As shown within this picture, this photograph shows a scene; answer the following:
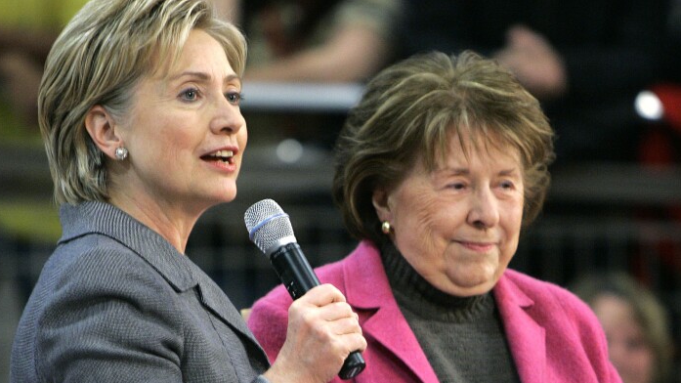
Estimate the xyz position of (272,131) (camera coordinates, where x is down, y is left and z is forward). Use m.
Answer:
(-0.22, 0.25, 10.35)

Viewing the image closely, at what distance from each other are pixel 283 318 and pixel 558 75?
455 cm

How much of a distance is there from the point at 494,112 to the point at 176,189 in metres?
0.98

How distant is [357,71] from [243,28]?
0.44 m

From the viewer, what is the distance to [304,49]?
413 inches

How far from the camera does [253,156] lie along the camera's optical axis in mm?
9851

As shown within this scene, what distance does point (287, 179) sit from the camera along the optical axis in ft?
31.6

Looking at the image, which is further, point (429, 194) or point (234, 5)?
point (234, 5)

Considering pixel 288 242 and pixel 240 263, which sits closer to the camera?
pixel 288 242

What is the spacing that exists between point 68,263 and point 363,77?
19.2ft

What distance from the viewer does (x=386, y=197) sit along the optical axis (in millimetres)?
5829

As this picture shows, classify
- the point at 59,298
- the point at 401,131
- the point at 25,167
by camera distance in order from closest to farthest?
the point at 59,298 → the point at 401,131 → the point at 25,167

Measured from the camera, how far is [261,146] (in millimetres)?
10273

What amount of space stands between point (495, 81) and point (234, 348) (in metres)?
1.09

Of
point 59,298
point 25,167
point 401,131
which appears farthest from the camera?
point 25,167

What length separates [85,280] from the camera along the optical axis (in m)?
4.45

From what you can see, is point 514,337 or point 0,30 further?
point 0,30

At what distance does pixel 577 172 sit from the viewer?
9959mm

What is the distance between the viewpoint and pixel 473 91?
221 inches

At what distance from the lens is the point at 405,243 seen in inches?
225

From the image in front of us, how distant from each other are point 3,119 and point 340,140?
4.24m

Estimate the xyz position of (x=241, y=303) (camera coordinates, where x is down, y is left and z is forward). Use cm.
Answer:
(37, 32, 933)

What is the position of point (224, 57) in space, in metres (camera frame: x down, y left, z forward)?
(-0.23, 0.20, 4.98)
